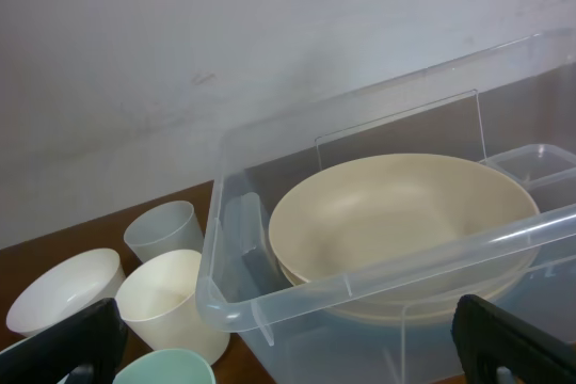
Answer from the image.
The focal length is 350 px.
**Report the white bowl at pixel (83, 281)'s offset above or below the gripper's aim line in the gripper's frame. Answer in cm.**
down by 21.0 cm

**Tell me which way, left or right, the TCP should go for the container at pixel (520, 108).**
right

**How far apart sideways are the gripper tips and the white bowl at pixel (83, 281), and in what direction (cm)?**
left by 25.6 cm

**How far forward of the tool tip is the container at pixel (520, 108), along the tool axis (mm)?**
337 mm

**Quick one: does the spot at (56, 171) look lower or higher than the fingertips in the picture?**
higher

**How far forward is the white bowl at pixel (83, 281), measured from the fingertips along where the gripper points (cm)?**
25.9 cm

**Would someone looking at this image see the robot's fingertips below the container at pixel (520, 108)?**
yes

